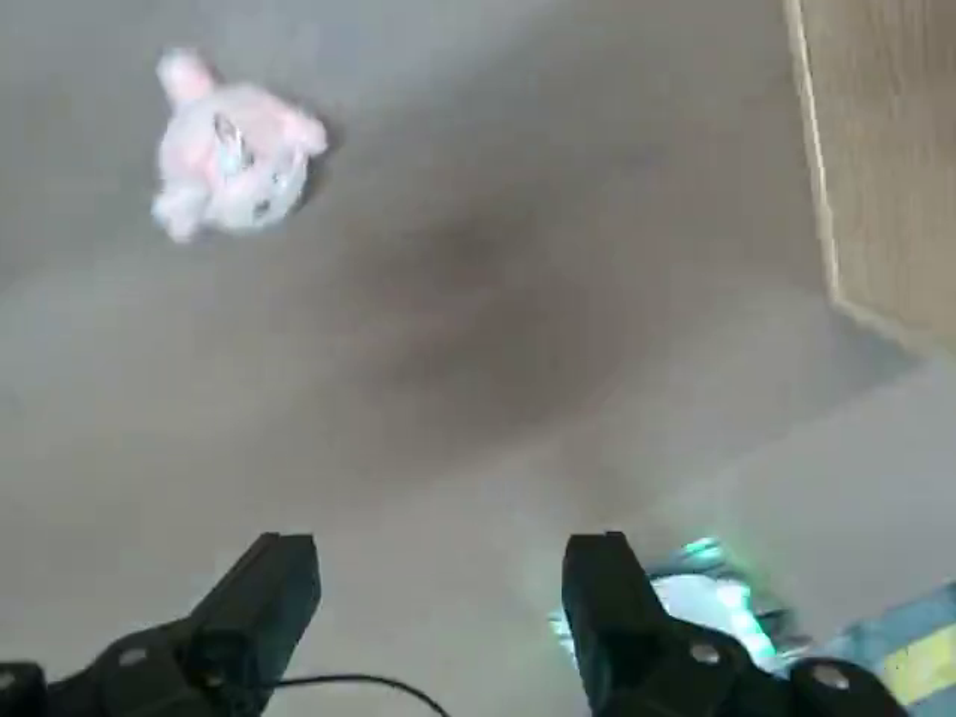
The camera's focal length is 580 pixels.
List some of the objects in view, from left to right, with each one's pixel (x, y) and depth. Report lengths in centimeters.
- pink plush toy: [235, 159]; 29.6 cm
- light wooden box: [877, 78]; 34.3 cm

